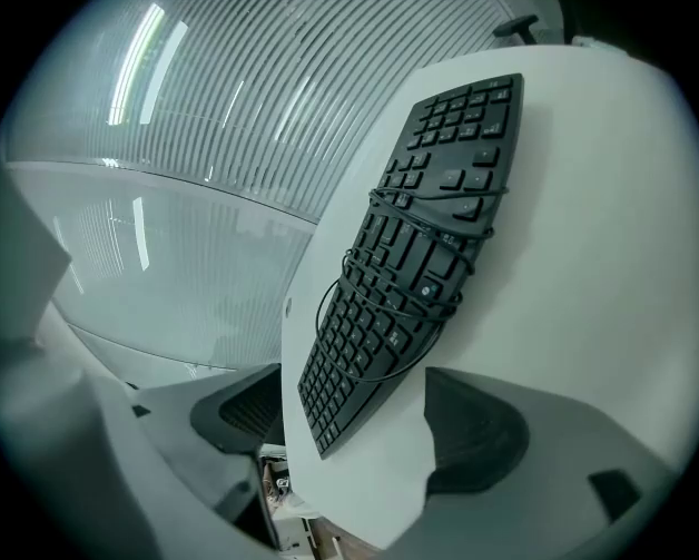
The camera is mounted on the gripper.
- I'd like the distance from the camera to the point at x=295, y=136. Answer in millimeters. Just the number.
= 295
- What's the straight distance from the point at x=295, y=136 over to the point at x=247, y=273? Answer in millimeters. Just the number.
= 416
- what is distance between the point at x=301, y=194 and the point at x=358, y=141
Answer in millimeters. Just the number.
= 190
